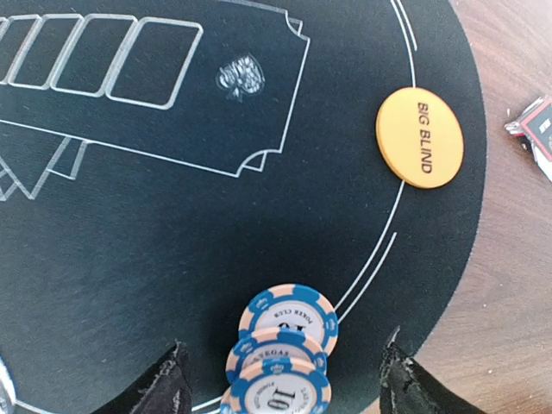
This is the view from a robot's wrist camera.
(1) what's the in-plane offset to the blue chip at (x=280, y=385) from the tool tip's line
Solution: 0.1 centimetres to the left and 0.9 centimetres down, roughly.
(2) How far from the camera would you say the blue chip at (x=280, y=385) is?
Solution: It's roughly 9.1 centimetres from the lens.
